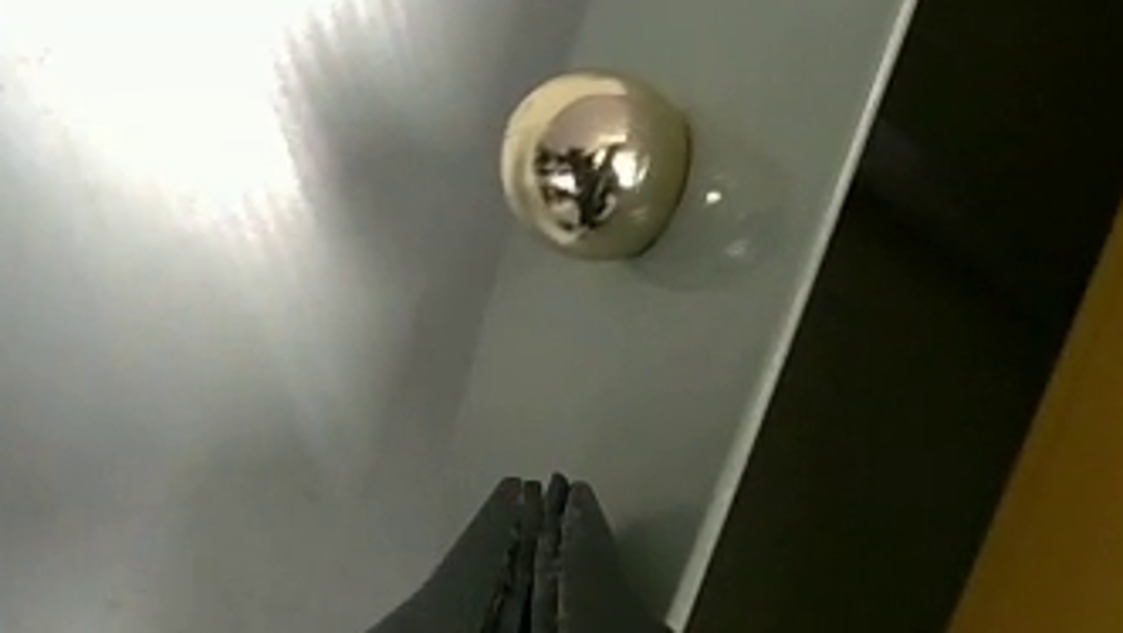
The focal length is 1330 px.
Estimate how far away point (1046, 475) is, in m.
0.142
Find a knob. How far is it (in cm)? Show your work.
Location: (593, 147)
Opposite edges: (575, 256), (611, 76)
Size in pixels = sqrt((611 - 575)^2 + (256 - 76)^2) = 184 px
Physical size: about 2.0 cm
Depth = focal length * physical size / size in pixels = 1330 * 2.0 / 184 = 14.5 cm
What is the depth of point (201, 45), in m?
0.193
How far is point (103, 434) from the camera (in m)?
0.201
